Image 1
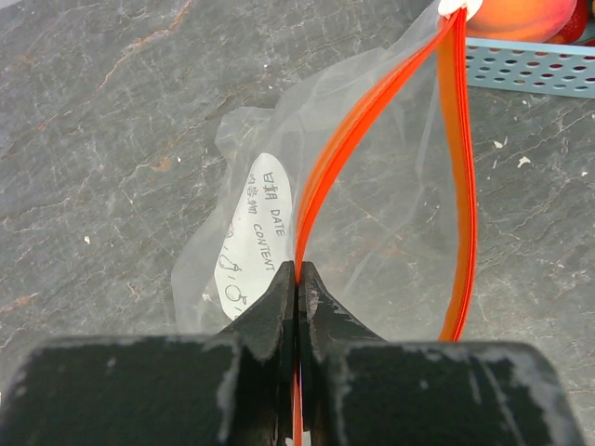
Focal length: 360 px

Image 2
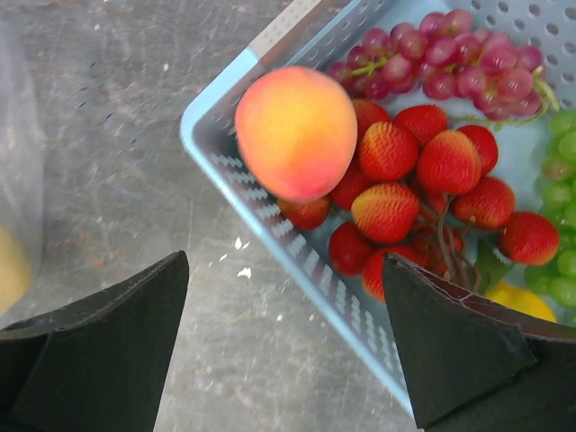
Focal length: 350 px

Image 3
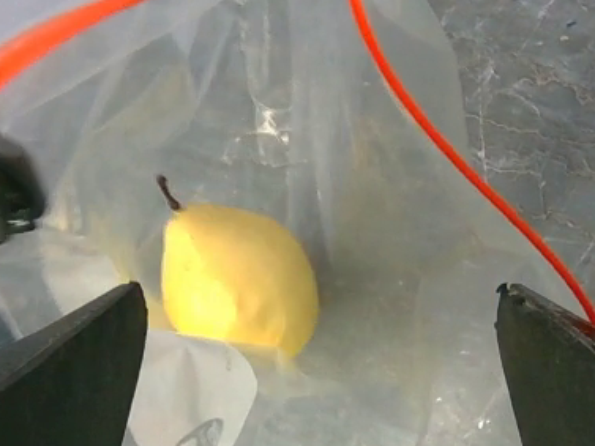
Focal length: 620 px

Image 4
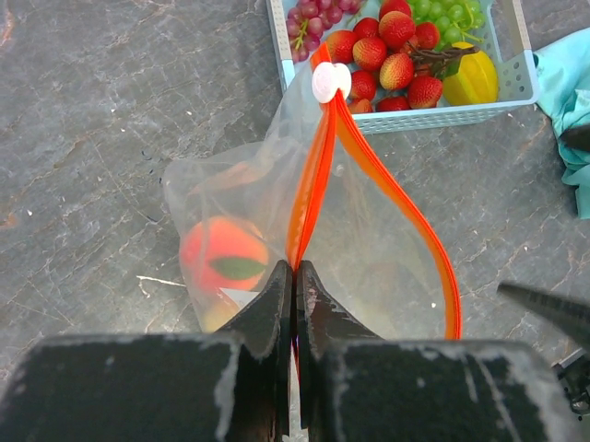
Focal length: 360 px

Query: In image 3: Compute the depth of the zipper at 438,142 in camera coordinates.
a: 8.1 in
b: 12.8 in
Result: b
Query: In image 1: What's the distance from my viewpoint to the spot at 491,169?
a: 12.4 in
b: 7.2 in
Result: a
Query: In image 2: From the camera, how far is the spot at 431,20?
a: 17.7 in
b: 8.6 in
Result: b
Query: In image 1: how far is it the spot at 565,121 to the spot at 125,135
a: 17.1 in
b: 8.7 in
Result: a
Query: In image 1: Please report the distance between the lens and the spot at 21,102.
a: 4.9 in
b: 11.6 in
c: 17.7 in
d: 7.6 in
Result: c
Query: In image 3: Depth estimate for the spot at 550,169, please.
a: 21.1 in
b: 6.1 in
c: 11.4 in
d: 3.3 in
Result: c
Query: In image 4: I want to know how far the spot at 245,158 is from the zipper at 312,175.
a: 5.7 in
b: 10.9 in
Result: b
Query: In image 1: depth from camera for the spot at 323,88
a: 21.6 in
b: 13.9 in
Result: b
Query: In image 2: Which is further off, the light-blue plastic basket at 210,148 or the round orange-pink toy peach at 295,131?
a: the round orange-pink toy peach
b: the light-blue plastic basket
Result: b
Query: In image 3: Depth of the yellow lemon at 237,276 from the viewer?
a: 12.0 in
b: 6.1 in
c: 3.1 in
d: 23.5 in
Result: a
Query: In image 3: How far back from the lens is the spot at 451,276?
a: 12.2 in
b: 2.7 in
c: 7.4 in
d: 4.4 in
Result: a
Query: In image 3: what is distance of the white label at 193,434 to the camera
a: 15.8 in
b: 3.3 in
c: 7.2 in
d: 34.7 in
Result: a
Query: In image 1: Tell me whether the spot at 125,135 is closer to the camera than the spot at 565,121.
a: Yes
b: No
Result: b
